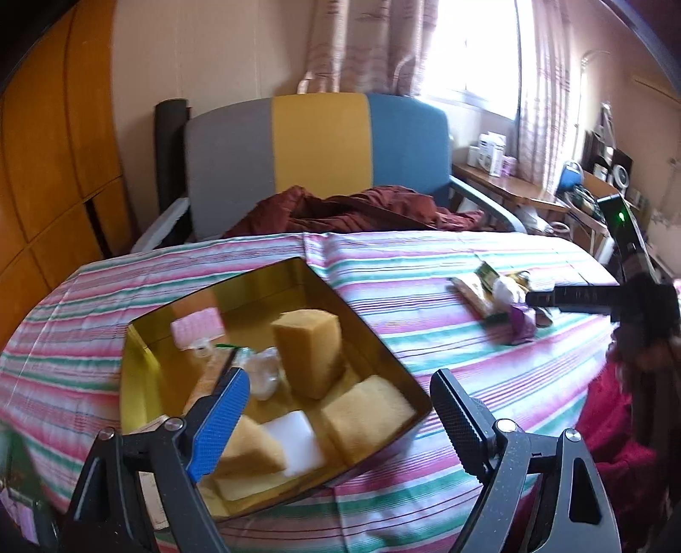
How far away from the viewer does the surface at [207, 196] sit? No need to be exact.

36 inches from the camera.

So how far is the surface at [516, 115] from the surface at [207, 196]? No need to be exact.

Estimated: 71 inches.

Which has more distance from the camera: the surface at [516, 115] or the surface at [341, 303]?

The surface at [516, 115], it's more distant.

quick q: the surface at [200, 334] farther from cam than the surface at [251, 437]?

Yes

distance from camera to the surface at [290, 189]? No need to be exact.

It's 26 inches away.

Range to the surface at [167, 364]? No need to be exact.

I'd estimate 11 inches.

Please compute the straight-line distance between the surface at [251, 437] and the surface at [341, 303]. No need to be exact.

7 inches or so.

